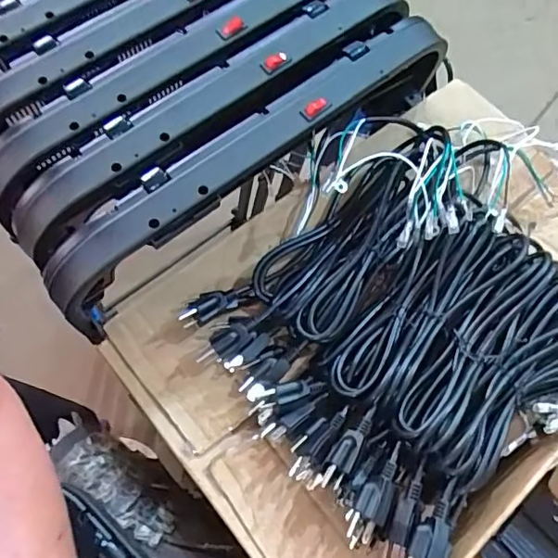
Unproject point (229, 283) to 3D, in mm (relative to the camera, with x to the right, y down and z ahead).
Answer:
(-54, 5, 568)

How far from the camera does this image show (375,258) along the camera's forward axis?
53.7cm

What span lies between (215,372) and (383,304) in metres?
0.19

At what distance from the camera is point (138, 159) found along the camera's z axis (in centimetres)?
46.1

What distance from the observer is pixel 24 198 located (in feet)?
1.55

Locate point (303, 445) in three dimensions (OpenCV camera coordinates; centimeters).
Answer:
(2.2, 15.0, 47.4)

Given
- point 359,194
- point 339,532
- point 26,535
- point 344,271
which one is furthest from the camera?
point 359,194

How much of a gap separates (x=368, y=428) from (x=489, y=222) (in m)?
0.24

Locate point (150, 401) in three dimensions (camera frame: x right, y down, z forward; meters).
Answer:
(-0.125, 0.120, 0.512)

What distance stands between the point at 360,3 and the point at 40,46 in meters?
0.32

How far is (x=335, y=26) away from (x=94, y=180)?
0.28 meters

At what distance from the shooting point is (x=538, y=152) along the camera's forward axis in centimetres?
63.3

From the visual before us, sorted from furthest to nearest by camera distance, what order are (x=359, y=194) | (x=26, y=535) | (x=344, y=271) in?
(x=359, y=194), (x=344, y=271), (x=26, y=535)

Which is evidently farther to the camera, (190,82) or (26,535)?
(190,82)

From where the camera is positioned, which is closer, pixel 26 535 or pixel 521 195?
pixel 26 535

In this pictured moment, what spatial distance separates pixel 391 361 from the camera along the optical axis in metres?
0.50

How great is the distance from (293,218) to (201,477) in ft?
0.95

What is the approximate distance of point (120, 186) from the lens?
451 millimetres

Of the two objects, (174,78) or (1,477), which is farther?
(174,78)

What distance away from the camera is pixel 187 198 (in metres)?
0.44

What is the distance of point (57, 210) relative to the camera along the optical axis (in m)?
0.46

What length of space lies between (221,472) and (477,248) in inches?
13.19

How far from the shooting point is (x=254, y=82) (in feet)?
1.65
